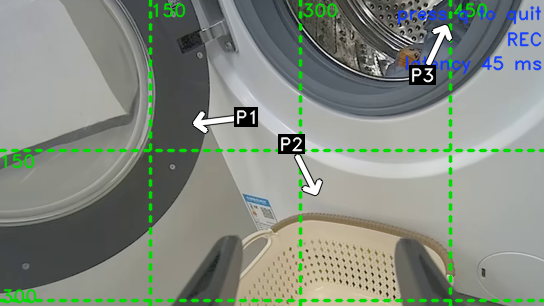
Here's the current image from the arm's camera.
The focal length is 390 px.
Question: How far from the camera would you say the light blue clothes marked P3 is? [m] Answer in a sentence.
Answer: The light blue clothes marked P3 sits about 0.553 meters away.

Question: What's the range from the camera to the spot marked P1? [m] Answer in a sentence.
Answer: I'd estimate 0.516 meters.

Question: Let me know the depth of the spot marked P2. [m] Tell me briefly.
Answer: Around 0.571 meters.

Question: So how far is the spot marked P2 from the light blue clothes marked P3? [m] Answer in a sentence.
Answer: I get 0.304 meters.

